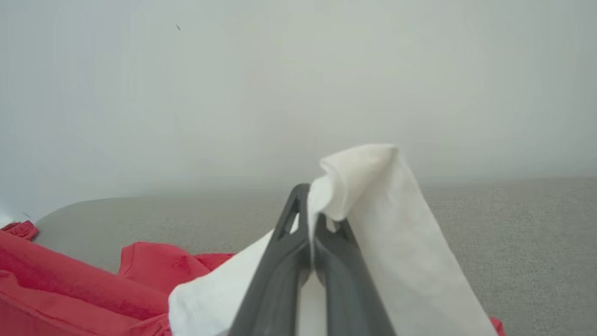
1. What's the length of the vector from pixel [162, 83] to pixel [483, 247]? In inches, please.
23.6
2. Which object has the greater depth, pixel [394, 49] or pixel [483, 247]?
pixel [394, 49]
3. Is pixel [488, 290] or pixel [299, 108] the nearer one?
pixel [488, 290]
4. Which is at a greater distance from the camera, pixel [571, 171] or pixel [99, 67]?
pixel [99, 67]
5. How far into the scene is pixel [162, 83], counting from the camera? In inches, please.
24.5
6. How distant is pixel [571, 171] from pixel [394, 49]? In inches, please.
14.1
